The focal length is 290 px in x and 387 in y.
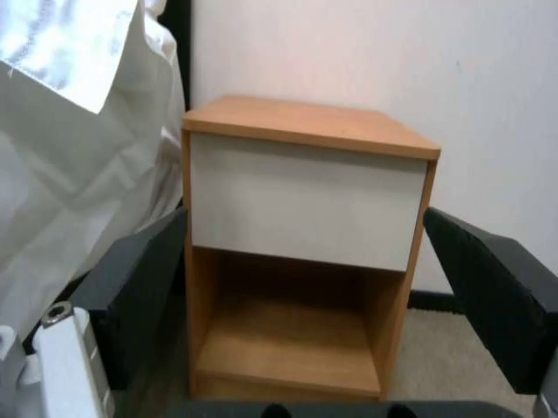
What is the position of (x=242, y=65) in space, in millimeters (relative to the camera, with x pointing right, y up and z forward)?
(-94, 270, 715)

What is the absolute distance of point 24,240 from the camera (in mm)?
200

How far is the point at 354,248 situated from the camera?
0.470m

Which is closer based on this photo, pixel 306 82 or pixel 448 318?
pixel 306 82

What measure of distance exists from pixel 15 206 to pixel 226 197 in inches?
11.09

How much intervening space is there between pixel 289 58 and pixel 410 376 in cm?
66.8

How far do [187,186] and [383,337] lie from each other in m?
0.432

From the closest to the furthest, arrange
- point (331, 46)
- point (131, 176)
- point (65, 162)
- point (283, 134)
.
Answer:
point (65, 162)
point (131, 176)
point (283, 134)
point (331, 46)

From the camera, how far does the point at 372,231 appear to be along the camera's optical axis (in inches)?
18.08

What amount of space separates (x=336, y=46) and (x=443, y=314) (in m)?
0.693

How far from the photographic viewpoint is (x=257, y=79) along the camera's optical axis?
723 millimetres

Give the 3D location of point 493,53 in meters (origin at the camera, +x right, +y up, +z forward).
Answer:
(0.516, 0.282, 0.678)

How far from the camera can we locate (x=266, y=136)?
0.406 metres

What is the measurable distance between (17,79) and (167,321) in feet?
2.127

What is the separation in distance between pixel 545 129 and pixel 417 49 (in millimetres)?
374

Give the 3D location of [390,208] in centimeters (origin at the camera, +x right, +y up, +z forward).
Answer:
(17.4, 0.0, 44.6)

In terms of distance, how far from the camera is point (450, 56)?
0.685 meters

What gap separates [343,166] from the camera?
431 millimetres

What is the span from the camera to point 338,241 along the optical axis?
468 millimetres

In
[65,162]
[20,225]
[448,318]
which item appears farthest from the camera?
[448,318]

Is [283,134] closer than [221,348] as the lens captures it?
Yes

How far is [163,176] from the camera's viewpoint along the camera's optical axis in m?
0.516

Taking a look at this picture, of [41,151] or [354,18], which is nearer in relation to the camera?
[41,151]
